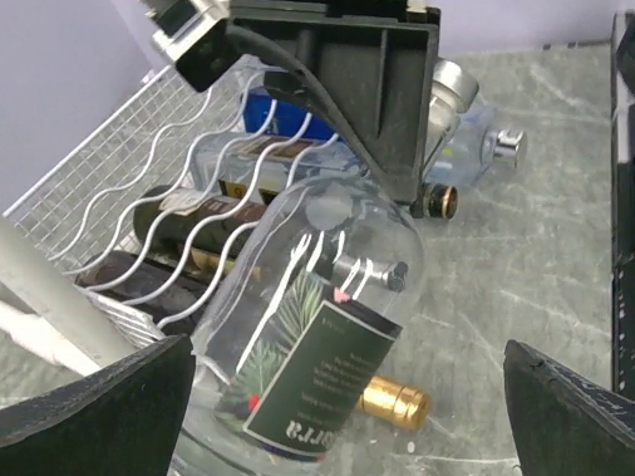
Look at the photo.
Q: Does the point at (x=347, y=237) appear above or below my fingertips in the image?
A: In the image, the point at (x=347, y=237) is above the fingertips.
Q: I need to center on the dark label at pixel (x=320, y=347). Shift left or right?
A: For the dark label at pixel (x=320, y=347), it's left.
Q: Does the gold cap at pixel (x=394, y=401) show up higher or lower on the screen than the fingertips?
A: The gold cap at pixel (x=394, y=401) is lower in the picture.
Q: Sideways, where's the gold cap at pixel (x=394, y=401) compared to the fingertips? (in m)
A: Probably 0.022 m right.
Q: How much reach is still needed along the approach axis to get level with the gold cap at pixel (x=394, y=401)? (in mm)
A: About 91 mm along the axis.
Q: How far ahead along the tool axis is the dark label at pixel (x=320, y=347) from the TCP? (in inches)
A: Estimated 2.0 in.
